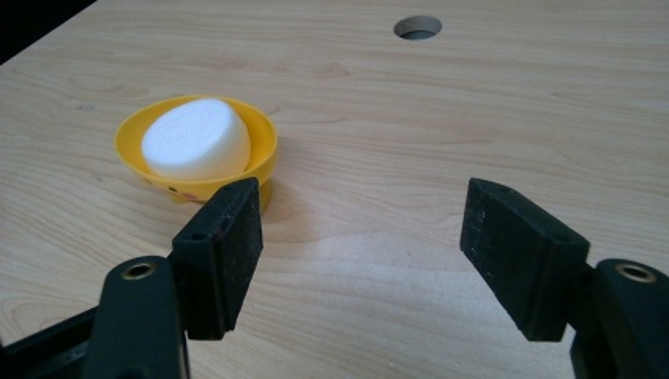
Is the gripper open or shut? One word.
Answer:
Open
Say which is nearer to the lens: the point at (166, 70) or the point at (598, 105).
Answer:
That's the point at (598, 105).
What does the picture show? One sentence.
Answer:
It shows a dark two-fingered gripper over a light wooden table with a yellow bowl holding a rounded white object.
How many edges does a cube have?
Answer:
Twelve edges
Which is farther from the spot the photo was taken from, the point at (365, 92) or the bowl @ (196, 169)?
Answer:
The farther one is the point at (365, 92).
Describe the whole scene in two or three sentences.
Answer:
A small yellow bowl holding a smooth, rounded white object sits on a light wood-grain tabletop. Two dark gripper fingers reach in from the lower left and lower right. There is a round hole in the table near the top of the view.
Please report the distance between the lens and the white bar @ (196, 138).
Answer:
It's about 0.21 m away.
